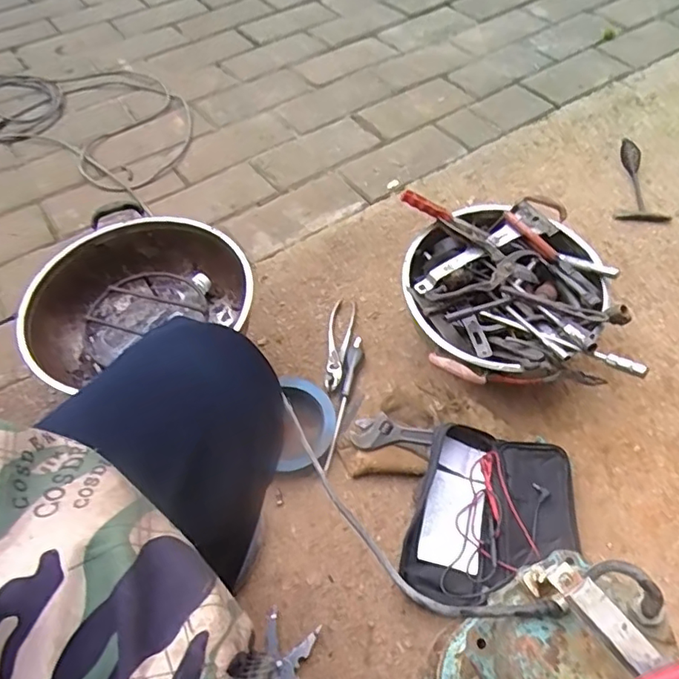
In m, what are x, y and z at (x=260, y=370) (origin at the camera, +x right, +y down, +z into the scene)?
(-0.061, 0.024, 0.424)

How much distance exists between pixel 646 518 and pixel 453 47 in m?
1.40

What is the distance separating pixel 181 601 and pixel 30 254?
40.54 inches

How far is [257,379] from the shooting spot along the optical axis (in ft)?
1.40

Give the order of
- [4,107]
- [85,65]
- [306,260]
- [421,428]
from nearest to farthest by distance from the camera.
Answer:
1. [421,428]
2. [306,260]
3. [4,107]
4. [85,65]

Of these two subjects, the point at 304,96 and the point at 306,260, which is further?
the point at 304,96

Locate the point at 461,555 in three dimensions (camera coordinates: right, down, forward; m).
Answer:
(0.172, 0.304, 0.768)

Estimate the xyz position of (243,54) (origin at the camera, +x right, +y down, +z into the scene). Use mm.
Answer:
(-274, -814, 1557)

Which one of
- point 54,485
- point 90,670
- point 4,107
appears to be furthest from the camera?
point 4,107

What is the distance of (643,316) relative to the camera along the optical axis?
1.03m

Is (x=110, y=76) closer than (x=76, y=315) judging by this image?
No

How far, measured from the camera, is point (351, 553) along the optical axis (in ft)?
2.59

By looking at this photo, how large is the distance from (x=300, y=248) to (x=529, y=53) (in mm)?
1018

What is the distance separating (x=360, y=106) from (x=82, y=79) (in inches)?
29.41

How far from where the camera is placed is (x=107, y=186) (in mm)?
1258

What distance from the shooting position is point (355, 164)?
1.29m

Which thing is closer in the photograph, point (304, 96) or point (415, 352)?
point (415, 352)

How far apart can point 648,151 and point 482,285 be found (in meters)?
0.75

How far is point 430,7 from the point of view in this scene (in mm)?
1722

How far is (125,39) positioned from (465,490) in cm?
142.8

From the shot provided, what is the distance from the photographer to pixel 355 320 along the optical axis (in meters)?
1.04

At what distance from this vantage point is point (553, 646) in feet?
1.25

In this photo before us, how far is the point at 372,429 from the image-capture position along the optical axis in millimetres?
873
